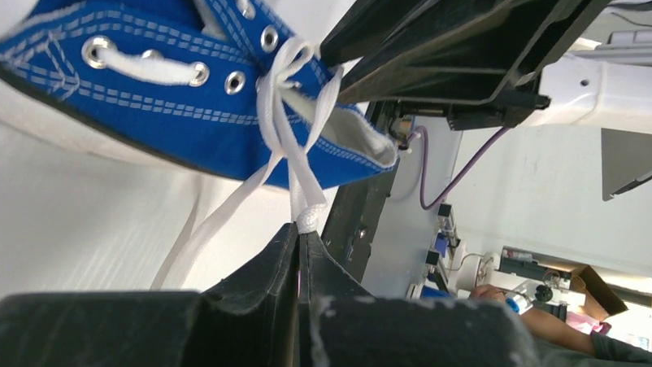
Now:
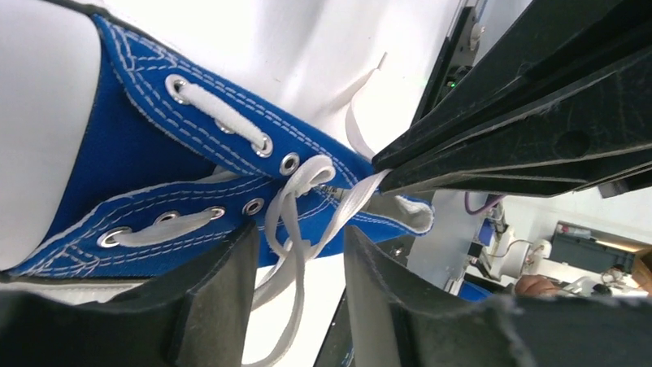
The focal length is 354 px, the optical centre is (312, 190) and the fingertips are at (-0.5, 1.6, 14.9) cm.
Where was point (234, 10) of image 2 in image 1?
out of view
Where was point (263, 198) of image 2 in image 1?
[245, 74]
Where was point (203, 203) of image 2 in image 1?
[189, 55]
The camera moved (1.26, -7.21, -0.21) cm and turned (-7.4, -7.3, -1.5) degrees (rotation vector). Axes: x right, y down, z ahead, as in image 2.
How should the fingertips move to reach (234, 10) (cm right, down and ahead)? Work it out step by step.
Match in image 1: out of view, so can't triangulate
Estimated depth ≈ 16.3 cm
Right of the camera = (x − centre x) × depth ÷ focal length = (234 − 312) × 16.3 ÷ 354 = -3.6 cm
Down from the camera = (y − centre y) × depth ÷ focal length = (10 − 190) × 16.3 ÷ 354 = -8.3 cm
From the fingertips = (right, down, depth) − fingertips = (-3.6, -8.3, 16.3) − (-0.5, 1.6, 14.9) = (-3.1, -9.9, 1.4) cm
Between the fingers? no
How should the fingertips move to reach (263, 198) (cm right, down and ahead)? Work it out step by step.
Match in image 1: (245, 74)
Lens distortion: small
Without the rotation = (245, 74) rotated by (7.4, 7.3, 1.5) degrees = (292, 22)
Shift in y = 22 − 198 = -176 px
Pixels from centre = 22 − 190 = -168 px
Depth = (focal length × move down − pixels from centre × move ahead) ÷ shift = (354 × (-7.21) − (-168) × (-0.21)) ÷ (-176) = (-2552.34 − 35.28) ÷ (-176) = -2587.62 ÷ (-176) = 14.7 cm
Right of the camera = (x − centre x) × depth ÷ focal length = (263 − 312) × 14.7 ÷ 354 = -2.0 cm
Down from the camera = (y − centre y) × depth ÷ focal length = (198 − 190) × 14.7 ÷ 354 = 0.3 cm
From the fingertips = (right, down, depth) − fingertips = (-2.0, 0.3, 14.7) − (-0.5, 1.6, 14.9) = (-1.5, -1.3, -0.2) cm
Between the fingers? maybe
